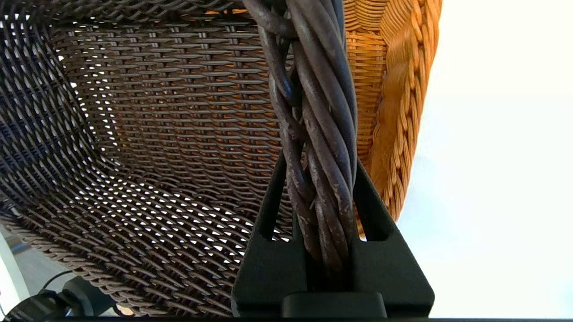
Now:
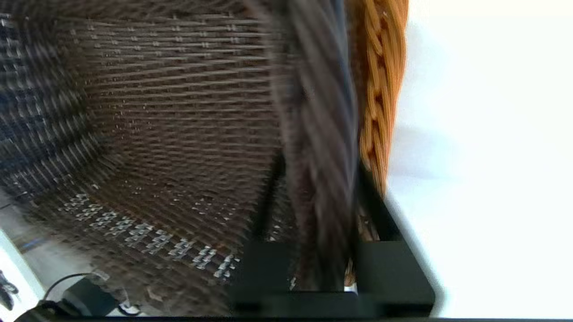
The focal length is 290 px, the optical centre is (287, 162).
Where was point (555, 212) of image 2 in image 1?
[540, 204]
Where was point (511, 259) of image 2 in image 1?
[504, 248]
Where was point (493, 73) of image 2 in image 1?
[488, 85]
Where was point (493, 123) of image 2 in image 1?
[489, 126]
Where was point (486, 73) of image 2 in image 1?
[483, 85]
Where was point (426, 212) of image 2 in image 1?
[430, 205]
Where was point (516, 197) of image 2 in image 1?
[508, 191]
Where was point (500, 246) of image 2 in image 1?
[495, 236]
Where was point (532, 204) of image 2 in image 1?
[521, 197]
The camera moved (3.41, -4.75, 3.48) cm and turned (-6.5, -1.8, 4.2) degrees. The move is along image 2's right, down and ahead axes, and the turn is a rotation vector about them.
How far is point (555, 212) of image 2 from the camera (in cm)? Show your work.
In image 1: (540, 204)
Lens distortion: small
Corrected for the turn = (540, 204) rotated by (6.5, 1.8, -4.2) degrees = (556, 152)
Parallax in y = 152 - 212 = -60 px
Pixels from centre = 152 - 162 = -10 px
Depth = (focal length * move down - pixels from centre * move ahead) / parallax = (290 * (-4.75) - (-10) * 3.48) / (-60) = (-1377.5 - (-34.8)) / (-60) = -1342.7 / (-60) = 22.4 cm
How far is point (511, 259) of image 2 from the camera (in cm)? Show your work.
In image 1: (504, 248)
Lens distortion: small
Corrected for the turn = (504, 248) rotated by (6.5, 1.8, -4.2) degrees = (518, 199)
Parallax in y = 199 - 259 = -60 px
Pixels from centre = 199 - 162 = 37 px
Depth = (focal length * move down - pixels from centre * move ahead) / parallax = (290 * (-4.75) - 37 * 3.48) / (-60) = (-1377.5 - 128.76) / (-60) = -1506.26 / (-60) = 25.1 cm
